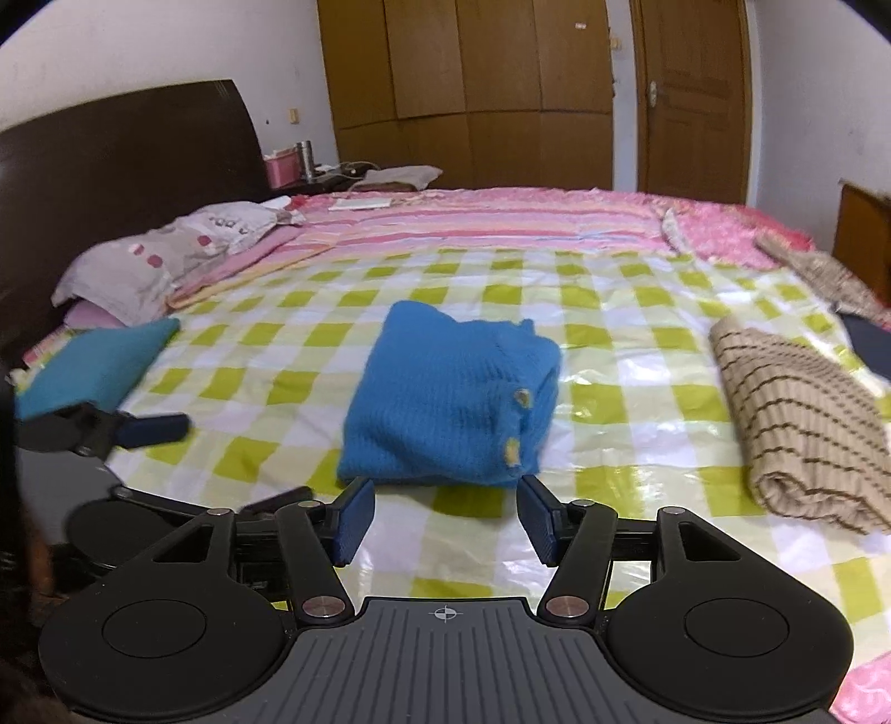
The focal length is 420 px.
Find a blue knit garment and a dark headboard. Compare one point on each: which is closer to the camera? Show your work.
Blue knit garment: pixel (453, 400), depth: about 32.8 cm
Dark headboard: pixel (140, 172), depth: about 88.1 cm
Comparison: 32.8 < 88.1
Answer: blue knit garment
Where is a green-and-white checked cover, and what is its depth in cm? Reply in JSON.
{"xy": [264, 363], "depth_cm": 49.1}
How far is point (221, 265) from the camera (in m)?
0.848
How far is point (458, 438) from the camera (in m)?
0.306
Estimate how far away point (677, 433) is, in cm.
33.7
